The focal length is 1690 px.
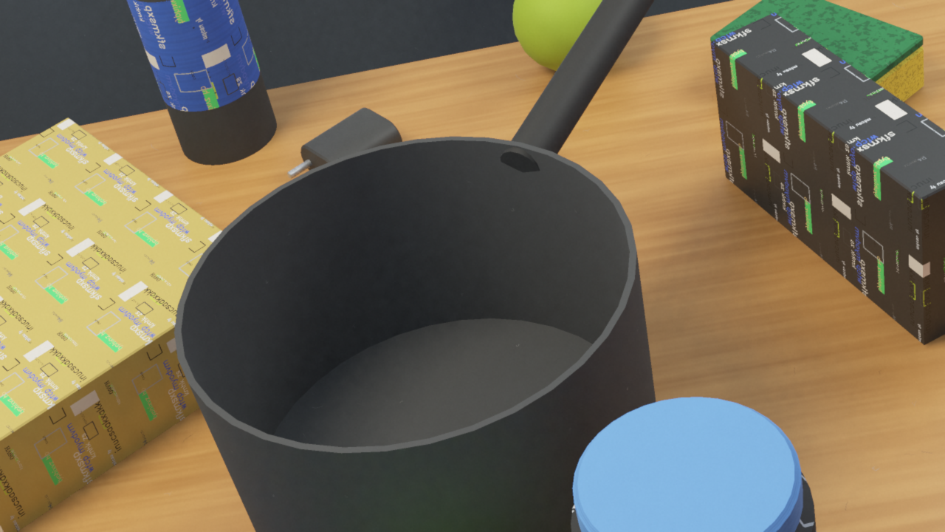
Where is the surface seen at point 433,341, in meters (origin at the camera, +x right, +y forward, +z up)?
(-0.020, 0.852, -0.038)

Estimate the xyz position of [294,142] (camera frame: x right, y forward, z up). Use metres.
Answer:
(-0.107, 1.017, 0.074)

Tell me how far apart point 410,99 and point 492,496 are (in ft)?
1.35

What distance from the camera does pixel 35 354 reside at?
0.82 meters

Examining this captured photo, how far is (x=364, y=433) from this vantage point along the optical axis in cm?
81.2

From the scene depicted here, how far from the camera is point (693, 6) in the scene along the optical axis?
2.61 m

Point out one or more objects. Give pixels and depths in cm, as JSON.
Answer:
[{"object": "box", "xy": [837, 165], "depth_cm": 79.2}]

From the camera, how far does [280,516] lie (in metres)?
0.70

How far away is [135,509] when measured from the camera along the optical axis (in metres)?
0.81

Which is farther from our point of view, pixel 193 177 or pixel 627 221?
pixel 193 177

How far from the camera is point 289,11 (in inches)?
111.44

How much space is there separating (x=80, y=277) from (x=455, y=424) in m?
0.21

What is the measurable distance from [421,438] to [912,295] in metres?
0.24

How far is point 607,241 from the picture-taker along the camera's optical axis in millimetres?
761

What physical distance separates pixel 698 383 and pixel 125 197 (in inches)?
12.85

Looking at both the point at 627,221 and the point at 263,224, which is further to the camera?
the point at 263,224

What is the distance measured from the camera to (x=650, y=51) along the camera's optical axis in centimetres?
102.0

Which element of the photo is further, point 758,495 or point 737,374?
point 737,374
